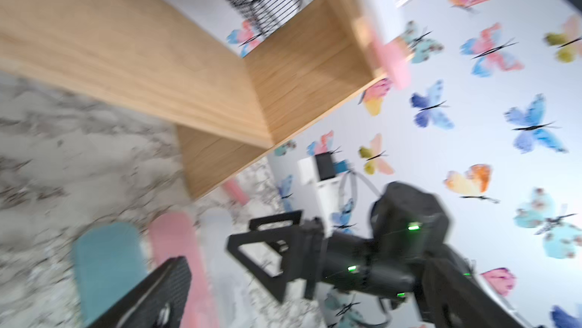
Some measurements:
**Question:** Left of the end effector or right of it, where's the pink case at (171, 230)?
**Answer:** left

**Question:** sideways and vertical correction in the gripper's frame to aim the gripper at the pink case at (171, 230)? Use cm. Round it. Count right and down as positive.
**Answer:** -23, 26

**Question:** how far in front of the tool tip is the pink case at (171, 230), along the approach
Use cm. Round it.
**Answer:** 25

